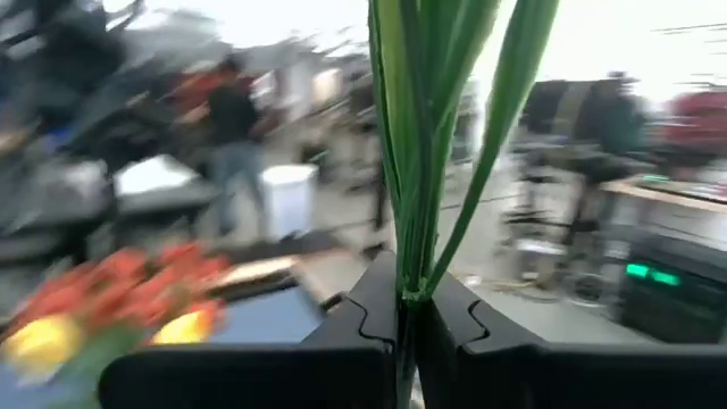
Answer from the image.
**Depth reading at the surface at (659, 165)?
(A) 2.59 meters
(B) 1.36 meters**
(A) 2.59 meters

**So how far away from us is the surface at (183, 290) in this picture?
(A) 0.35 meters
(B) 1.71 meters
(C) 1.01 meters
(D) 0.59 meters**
(A) 0.35 meters

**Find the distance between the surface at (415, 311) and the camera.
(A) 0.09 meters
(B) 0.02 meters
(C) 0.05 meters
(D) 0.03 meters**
(A) 0.09 meters

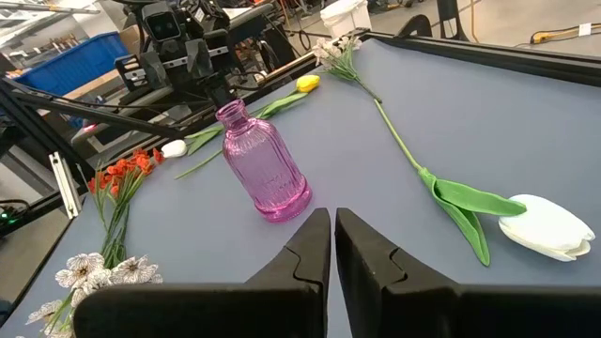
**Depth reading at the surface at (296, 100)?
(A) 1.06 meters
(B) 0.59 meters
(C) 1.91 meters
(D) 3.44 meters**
(B) 0.59 meters

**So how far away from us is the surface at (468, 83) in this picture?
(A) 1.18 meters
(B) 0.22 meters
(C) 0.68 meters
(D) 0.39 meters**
(D) 0.39 meters

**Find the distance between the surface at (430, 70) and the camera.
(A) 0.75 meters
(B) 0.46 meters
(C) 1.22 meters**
(B) 0.46 meters

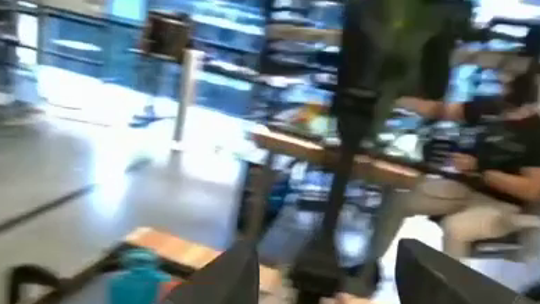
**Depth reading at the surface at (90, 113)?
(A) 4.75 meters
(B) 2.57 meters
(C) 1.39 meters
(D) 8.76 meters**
(A) 4.75 meters

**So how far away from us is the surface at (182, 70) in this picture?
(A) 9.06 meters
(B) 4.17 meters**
(B) 4.17 meters

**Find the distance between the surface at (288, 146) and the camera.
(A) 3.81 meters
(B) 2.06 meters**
(B) 2.06 meters

